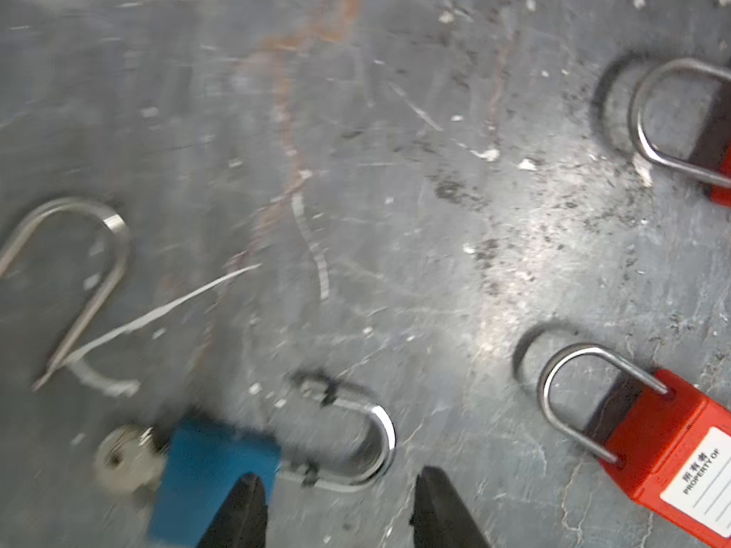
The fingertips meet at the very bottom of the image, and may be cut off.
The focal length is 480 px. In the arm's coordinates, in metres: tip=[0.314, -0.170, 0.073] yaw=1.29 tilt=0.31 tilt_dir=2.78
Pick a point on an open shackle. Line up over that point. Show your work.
Open shackle: at (120, 238)
Spot straight below the gripper: (330, 364)
Offset right in the picture ≈ -0.064 m
Offset up in the picture ≈ 0.040 m
Picture right, in the arm's axes = (cos(yaw), sin(yaw)) = (cos(1.29), sin(1.29)) = (0.277, 0.961)
Picture up, in the arm's axes = (-sin(yaw), cos(yaw)) = (-0.961, 0.277)
Move = offset right · picture right + offset up · picture up = -0.064 · (0.277, 0.961) + 0.040 · (-0.961, 0.277) = (-0.056, -0.050) m
Target = tip + move = (0.314, -0.170) + (-0.056, -0.050) = (0.258, -0.220) m
Length of the move = √((-0.056)² + (-0.050)²) = 0.075 m
Lined up to begin with (within 0.02 m)? 0.075 ≥ 0.02, so no
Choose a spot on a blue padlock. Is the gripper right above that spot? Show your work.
Blue padlock: at (208, 482)
Spot straight below the gripper: (330, 364)
Offset right in the picture ≈ -0.038 m
Offset up in the picture ≈ -0.030 m
Picture right, in the arm's axes = (cos(yaw), sin(yaw)) = (cos(1.29), sin(1.29)) = (0.277, 0.961)
Picture up, in the arm's axes = (-sin(yaw), cos(yaw)) = (-0.961, 0.277)
Move = offset right · picture right + offset up · picture up = -0.038 · (0.277, 0.961) + (-0.030) · (-0.961, 0.277) = (0.018, -0.045) m
Target = tip + move = (0.314, -0.170) + (0.018, -0.045) = (0.332, -0.215) m
Length of the move = √(0.018² + (-0.045)²) = 0.048 m
Lined up (within 0.02 m)? 0.048 ≥ 0.02, so no
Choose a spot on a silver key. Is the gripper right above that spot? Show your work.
Silver key: at (125, 462)
Spot straight below the gripper: (330, 364)
Offset right in the picture ≈ -0.065 m
Offset up in the picture ≈ -0.026 m
Picture right, in the arm's axes = (cos(yaw), sin(yaw)) = (cos(1.29), sin(1.29)) = (0.277, 0.961)
Picture up, in the arm's axes = (-sin(yaw), cos(yaw)) = (-0.961, 0.277)
Move = offset right · picture right + offset up · picture up = -0.065 · (0.277, 0.961) + (-0.026) · (-0.961, 0.277) = (0.007, -0.070) m
Target = tip + move = (0.314, -0.170) + (0.007, -0.070) = (0.321, -0.240) m
Length of the move = √(0.007² + (-0.070)²) = 0.070 m
Lined up (within 0.02 m)? 0.070 ≥ 0.02, so no
